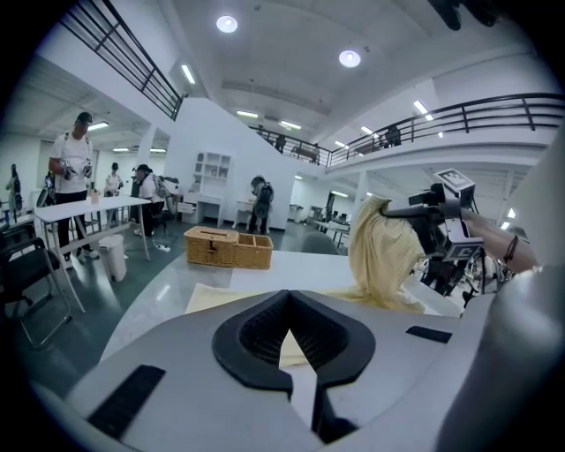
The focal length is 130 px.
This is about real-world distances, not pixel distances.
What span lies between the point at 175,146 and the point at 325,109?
262.99 inches

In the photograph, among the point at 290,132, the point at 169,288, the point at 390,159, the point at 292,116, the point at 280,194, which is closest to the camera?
the point at 169,288

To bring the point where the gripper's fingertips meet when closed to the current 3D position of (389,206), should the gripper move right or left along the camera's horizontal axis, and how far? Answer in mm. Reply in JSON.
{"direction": "right", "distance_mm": 181}

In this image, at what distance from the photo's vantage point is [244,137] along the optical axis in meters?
3.304

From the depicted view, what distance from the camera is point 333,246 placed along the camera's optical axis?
1053 mm

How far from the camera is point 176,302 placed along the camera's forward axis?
0.756 ft

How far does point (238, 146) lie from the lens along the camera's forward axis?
10.875ft

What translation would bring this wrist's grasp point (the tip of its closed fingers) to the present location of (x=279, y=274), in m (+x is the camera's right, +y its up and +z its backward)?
(-0.035, -0.130, -0.365)

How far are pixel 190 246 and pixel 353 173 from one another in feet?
15.620

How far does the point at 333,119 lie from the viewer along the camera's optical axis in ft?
17.868

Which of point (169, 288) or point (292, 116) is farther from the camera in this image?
point (292, 116)

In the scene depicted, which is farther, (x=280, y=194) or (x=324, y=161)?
(x=324, y=161)

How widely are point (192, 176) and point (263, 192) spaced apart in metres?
2.173

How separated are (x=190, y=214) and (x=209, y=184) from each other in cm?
96.9

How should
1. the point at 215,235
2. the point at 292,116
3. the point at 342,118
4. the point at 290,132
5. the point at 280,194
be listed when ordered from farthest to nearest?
the point at 290,132
the point at 292,116
the point at 342,118
the point at 280,194
the point at 215,235

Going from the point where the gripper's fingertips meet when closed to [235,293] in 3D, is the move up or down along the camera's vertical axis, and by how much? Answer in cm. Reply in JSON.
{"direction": "down", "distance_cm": 11.6}

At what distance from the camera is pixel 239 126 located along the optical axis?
3.185 meters

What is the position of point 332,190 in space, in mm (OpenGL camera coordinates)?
(2549, 1925, -7132)

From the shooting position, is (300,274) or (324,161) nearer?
(300,274)

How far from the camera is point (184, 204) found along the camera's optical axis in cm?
268.7

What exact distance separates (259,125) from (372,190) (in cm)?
704.3

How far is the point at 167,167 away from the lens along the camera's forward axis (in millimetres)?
2879

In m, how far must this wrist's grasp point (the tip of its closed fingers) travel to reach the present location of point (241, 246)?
0.363

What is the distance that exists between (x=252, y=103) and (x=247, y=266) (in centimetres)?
850.8

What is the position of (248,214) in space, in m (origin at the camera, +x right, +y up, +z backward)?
(-1.091, 0.275, -3.714)

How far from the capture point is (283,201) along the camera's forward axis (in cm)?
405.9

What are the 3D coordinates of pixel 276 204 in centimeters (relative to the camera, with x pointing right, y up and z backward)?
(-30.4, 61.6, -401.4)
